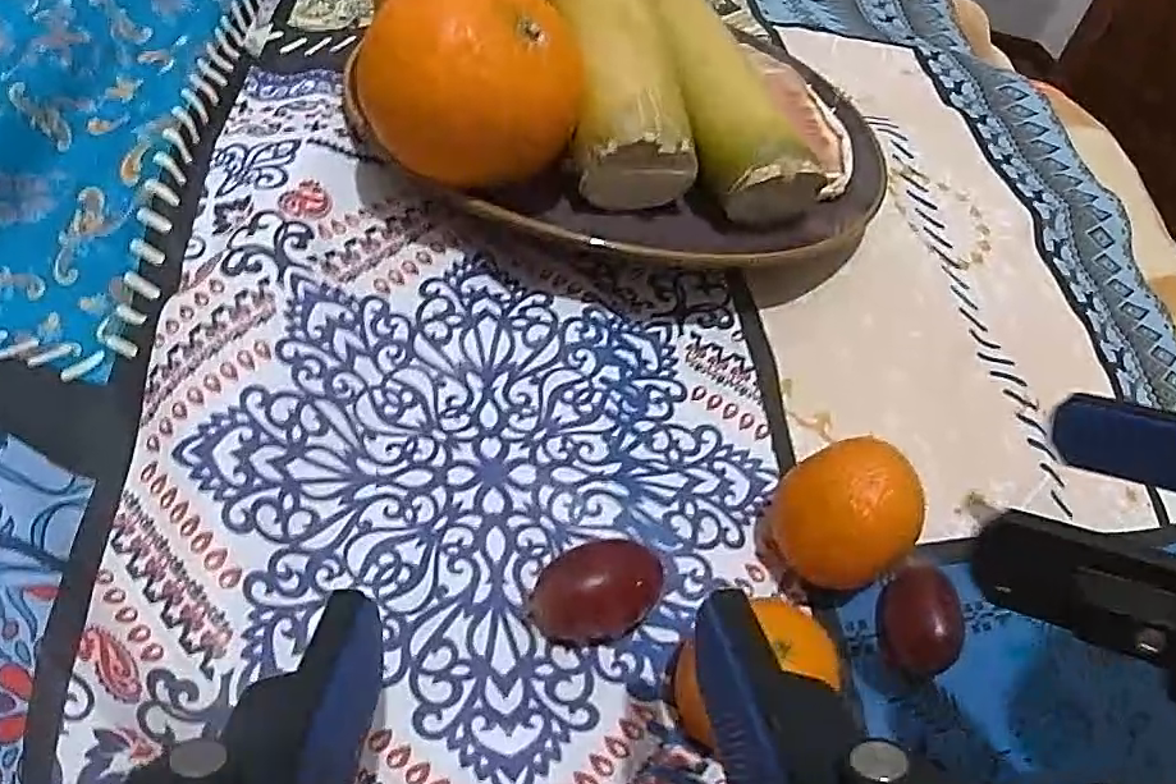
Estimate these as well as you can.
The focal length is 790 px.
If the robot picked up the dark red grape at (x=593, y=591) and set it down at the brown plate at (x=849, y=136), would the object move farther from the camera or closer to the camera?
farther
The patchwork cloth at (x=17, y=343) is fixed. To meet it, should the brown plate at (x=849, y=136) go farther from the camera or closer to the camera? Reply with one of those two words.
closer
To put the patchwork cloth at (x=17, y=343) where the brown plate at (x=849, y=136) is, should it go right or left in the photo?
right
To be placed on the brown plate at (x=849, y=136), does the patchwork cloth at (x=17, y=343) have to go down or up in the frame?
up
Relative to the patchwork cloth at (x=17, y=343), tell me if the dark red grape is right or left in the image.
right
